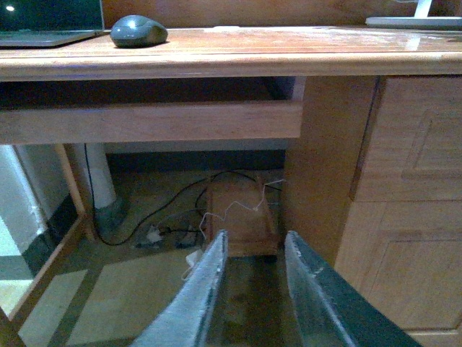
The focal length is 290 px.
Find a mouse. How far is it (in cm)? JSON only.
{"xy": [133, 32], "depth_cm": 40.0}
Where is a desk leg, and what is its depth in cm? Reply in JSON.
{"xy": [74, 176], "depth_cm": 106.7}
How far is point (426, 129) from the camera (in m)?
0.403
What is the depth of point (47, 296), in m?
0.946
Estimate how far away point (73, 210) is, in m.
1.191
